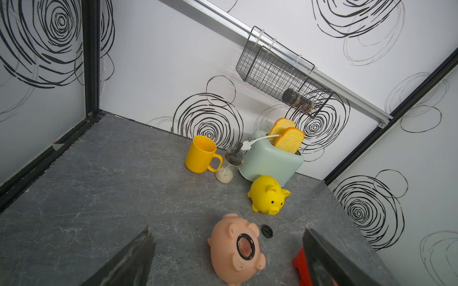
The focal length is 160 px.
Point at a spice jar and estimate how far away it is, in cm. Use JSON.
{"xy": [298, 100], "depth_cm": 47.9}
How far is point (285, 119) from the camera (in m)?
0.599
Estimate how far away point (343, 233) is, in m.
0.645
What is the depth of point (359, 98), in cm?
65.9
